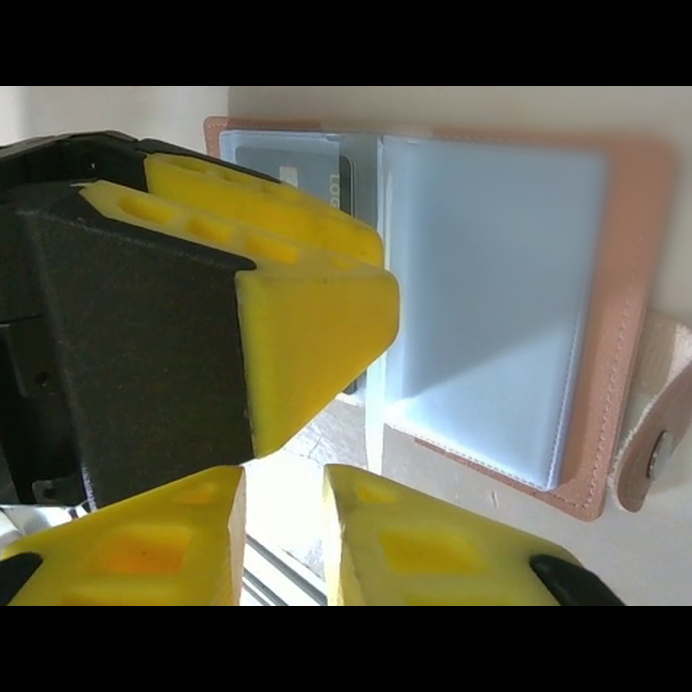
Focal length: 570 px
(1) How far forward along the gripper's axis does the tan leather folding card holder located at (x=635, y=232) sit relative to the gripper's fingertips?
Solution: Approximately 5.5 cm.
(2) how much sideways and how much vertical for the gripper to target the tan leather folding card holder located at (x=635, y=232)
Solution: The offset is 8.1 cm to the right and 2.5 cm up.
